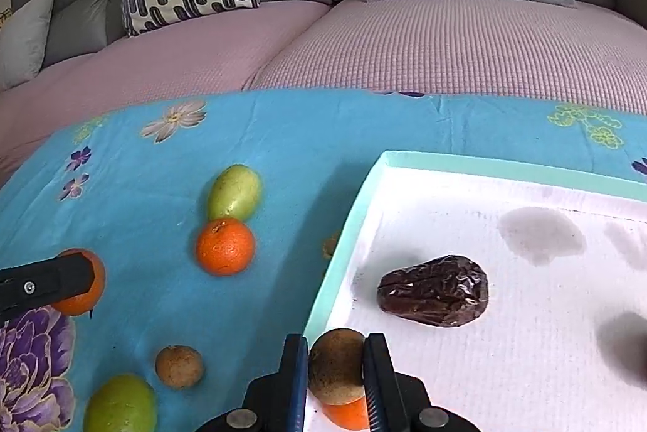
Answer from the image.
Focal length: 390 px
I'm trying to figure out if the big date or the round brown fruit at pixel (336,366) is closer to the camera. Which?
the round brown fruit

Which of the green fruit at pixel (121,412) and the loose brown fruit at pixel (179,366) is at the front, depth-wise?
the green fruit

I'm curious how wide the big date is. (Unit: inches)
1.3 inches

